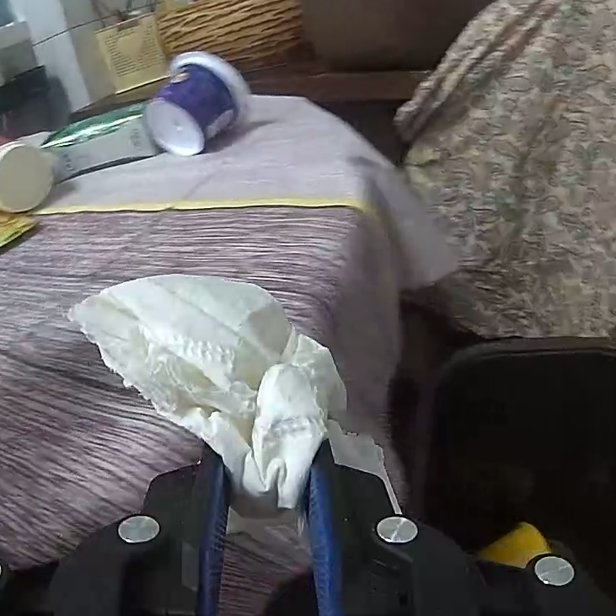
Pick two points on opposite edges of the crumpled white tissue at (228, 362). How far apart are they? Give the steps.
Physical size ≈ 3.9 cm
Opposite edges: (171, 422), (281, 307)
Size in the image = √((281 − 171)² + (422 − 307)²) = 159 px
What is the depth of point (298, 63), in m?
0.764
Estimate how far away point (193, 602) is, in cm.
6.6
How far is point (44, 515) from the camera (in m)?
0.161
